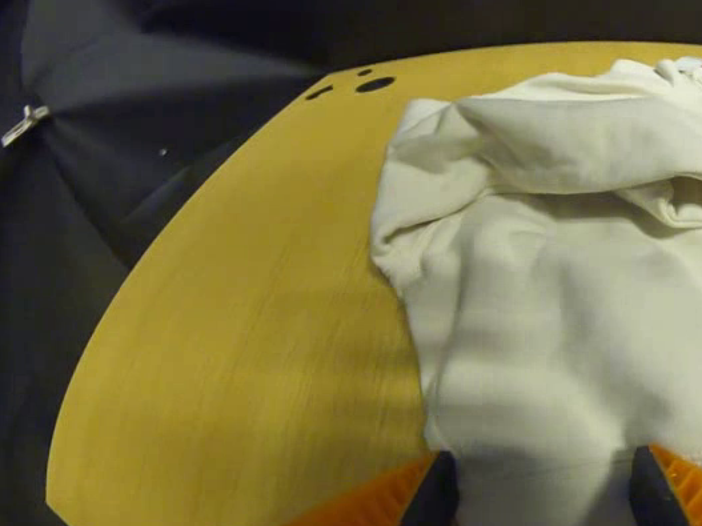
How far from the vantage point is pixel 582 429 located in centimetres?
12.4

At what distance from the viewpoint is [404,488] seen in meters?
0.11

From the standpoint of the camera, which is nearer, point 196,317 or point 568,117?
point 568,117

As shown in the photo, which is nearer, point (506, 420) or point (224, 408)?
point (506, 420)

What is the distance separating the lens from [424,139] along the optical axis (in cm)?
26.0

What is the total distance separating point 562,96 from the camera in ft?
1.09

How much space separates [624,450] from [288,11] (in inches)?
29.12

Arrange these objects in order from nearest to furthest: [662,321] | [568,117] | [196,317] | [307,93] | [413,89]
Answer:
1. [662,321]
2. [568,117]
3. [196,317]
4. [413,89]
5. [307,93]

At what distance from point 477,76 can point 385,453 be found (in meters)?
0.48

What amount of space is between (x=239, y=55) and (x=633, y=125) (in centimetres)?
69.5

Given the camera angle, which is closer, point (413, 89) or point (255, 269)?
point (255, 269)

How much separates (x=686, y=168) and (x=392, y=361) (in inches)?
7.20

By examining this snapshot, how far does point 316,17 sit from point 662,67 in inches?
20.44

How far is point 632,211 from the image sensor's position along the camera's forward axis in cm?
19.7

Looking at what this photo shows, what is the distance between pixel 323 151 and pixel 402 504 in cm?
39.2

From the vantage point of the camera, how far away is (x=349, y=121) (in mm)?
480

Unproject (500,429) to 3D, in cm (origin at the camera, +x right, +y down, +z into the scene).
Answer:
(5.0, 7.0, 13.9)

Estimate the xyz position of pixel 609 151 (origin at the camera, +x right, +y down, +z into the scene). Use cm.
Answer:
(12.6, -6.9, 18.2)

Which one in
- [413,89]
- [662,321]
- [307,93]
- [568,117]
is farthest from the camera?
[307,93]

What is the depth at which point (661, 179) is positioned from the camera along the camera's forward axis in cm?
16.4

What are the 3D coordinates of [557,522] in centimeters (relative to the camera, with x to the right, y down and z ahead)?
(5.9, 10.1, 10.7)

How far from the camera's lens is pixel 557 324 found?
16.2cm

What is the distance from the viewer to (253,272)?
1.021 feet
